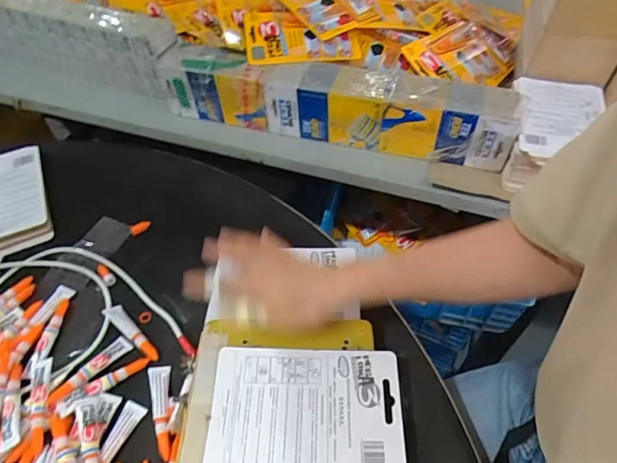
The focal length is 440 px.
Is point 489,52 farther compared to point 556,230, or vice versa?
point 489,52

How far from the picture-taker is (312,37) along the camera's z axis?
0.66 metres

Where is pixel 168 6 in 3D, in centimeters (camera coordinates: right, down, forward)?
(-26.4, -42.7, 83.5)

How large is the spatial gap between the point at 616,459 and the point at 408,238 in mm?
651

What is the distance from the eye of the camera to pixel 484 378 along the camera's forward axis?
0.52 metres

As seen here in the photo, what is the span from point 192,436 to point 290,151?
1.330 ft

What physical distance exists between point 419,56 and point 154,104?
1.482 ft

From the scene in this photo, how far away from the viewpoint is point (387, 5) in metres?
0.70

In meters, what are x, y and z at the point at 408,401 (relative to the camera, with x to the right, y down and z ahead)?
(0.098, 0.166, 0.427)

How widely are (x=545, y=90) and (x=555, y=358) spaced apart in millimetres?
433

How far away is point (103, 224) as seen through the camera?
581 millimetres

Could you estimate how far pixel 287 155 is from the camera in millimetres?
643

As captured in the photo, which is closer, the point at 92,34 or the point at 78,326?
the point at 78,326

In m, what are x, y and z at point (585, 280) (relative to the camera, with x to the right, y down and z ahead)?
(0.195, 0.035, 0.306)

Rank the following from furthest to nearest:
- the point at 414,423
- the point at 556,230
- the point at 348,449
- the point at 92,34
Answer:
the point at 92,34 > the point at 414,423 > the point at 348,449 > the point at 556,230

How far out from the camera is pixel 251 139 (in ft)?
2.19

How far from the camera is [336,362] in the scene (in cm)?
40.8

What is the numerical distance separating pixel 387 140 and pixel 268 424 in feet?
1.34

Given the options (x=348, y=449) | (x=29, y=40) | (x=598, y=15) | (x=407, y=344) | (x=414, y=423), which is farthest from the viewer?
(x=29, y=40)

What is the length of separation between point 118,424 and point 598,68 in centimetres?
76.1

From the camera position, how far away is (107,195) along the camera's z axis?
2.136ft

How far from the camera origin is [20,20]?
76.9cm

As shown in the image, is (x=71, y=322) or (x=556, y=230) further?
(x=71, y=322)
